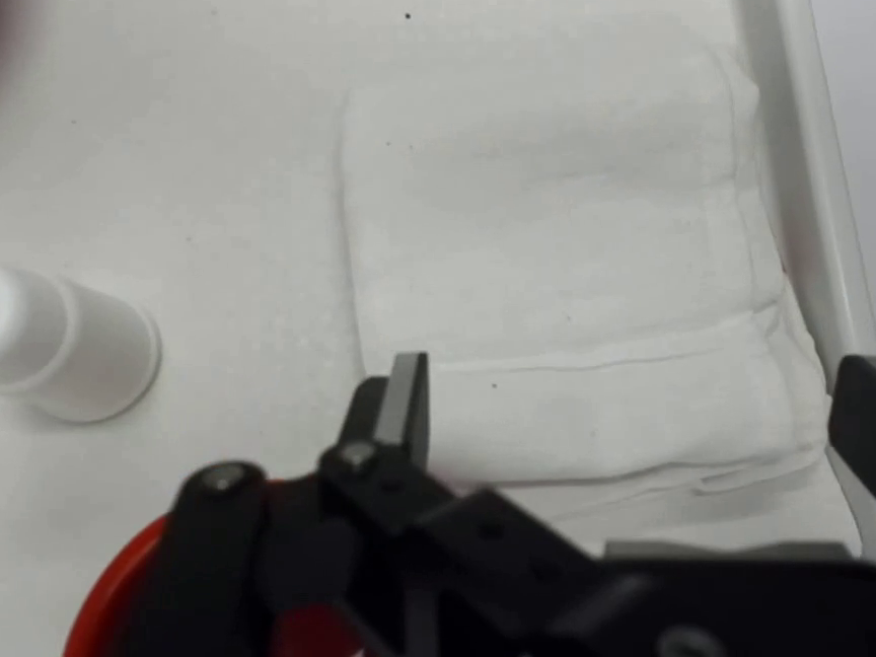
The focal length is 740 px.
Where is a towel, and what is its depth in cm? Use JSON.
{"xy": [561, 243], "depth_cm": 26.5}
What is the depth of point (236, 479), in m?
0.108
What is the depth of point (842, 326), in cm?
26.8
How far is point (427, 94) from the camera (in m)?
0.285
